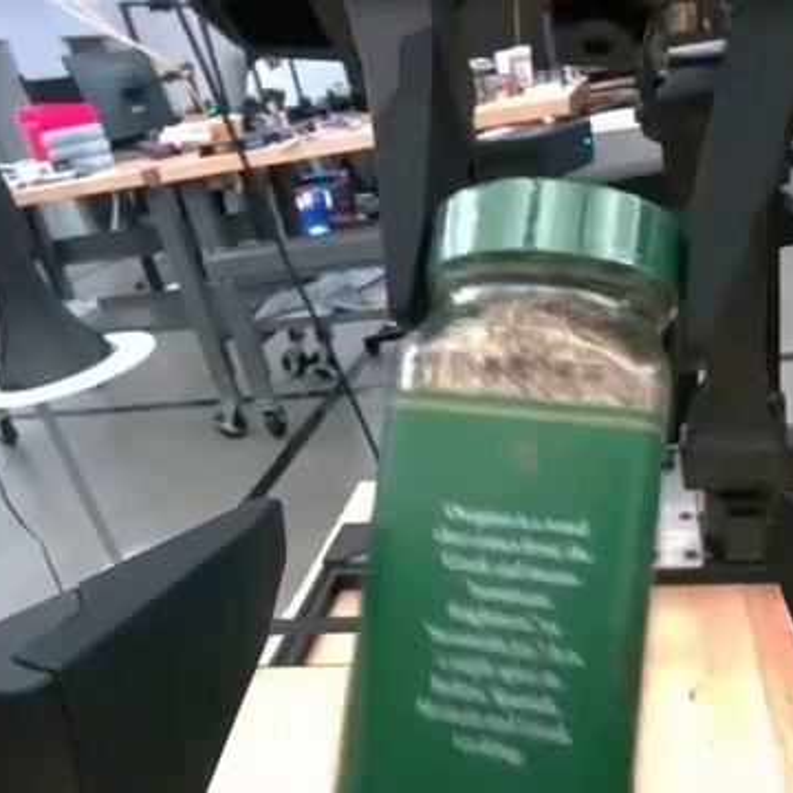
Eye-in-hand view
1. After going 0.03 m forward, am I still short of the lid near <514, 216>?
no
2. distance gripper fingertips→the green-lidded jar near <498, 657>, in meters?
About 0.023 m.
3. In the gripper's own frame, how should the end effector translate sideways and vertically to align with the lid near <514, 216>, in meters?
Left: 0.004 m, then up: 0.045 m.
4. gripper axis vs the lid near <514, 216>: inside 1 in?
no
